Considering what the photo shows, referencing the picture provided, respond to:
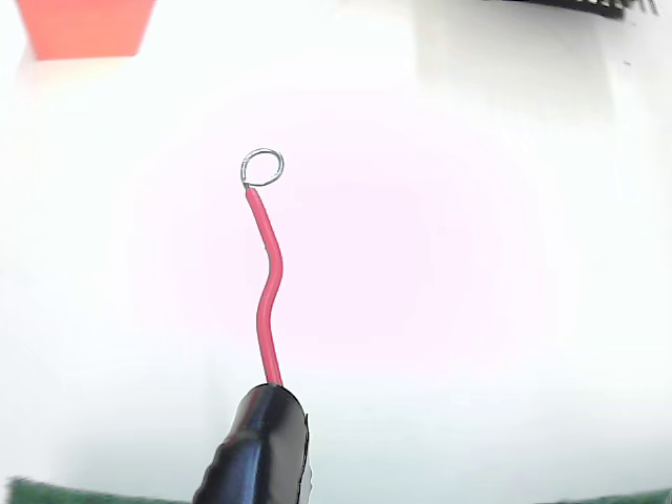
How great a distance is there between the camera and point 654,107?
314 mm

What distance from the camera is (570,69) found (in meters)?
0.316

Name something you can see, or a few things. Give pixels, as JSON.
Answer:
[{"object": "orange cube", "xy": [89, 27]}, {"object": "ring terminal", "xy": [264, 167]}]

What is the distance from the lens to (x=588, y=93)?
31.3 cm

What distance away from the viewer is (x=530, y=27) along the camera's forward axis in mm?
323

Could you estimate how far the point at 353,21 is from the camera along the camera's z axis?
0.317 meters

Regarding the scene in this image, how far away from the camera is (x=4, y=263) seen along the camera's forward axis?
25.8cm

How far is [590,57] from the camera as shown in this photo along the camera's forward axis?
0.318m

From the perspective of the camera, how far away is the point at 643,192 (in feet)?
0.978
